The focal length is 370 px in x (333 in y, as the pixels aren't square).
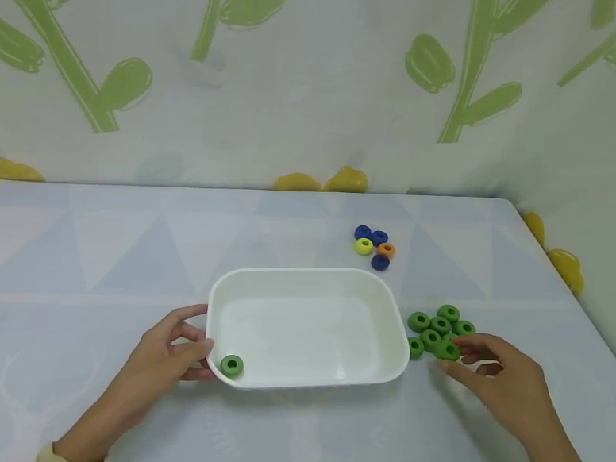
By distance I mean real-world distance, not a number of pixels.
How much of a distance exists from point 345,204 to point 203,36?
14.87 inches

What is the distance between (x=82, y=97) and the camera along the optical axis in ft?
1.682

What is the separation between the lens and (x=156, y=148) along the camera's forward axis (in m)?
0.602

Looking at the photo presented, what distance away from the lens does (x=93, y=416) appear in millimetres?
336

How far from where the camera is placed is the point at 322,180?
712mm

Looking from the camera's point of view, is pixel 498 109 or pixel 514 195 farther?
pixel 514 195

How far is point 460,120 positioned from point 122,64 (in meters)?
0.548

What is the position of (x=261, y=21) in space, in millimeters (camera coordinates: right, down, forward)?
(-62, -309, 471)

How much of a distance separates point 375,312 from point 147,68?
0.498 metres

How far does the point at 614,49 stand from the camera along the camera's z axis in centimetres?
58.3

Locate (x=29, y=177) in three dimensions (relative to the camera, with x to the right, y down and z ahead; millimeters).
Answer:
(-484, -104, 608)

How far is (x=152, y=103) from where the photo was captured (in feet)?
1.785

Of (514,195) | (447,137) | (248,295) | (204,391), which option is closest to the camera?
(204,391)

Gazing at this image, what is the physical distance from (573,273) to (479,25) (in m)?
0.468

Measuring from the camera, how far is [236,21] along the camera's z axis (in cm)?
46.7

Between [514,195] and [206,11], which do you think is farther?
[514,195]

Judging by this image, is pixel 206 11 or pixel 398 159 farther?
pixel 398 159

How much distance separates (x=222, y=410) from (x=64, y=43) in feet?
1.811

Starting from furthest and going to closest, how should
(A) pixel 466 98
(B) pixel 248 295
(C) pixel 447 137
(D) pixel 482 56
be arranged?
(C) pixel 447 137
(A) pixel 466 98
(D) pixel 482 56
(B) pixel 248 295

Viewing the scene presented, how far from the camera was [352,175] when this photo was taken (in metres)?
0.713

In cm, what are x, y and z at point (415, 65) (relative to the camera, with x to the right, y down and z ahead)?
(16.0, -27.6, 55.3)

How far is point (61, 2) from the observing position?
41.3 cm

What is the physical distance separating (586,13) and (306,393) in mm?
697
